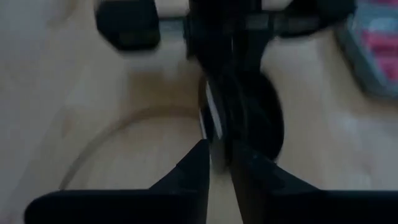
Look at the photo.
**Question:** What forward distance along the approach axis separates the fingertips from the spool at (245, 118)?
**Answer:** Approx. 0.025m.

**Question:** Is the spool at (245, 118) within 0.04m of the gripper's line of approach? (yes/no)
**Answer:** Yes.

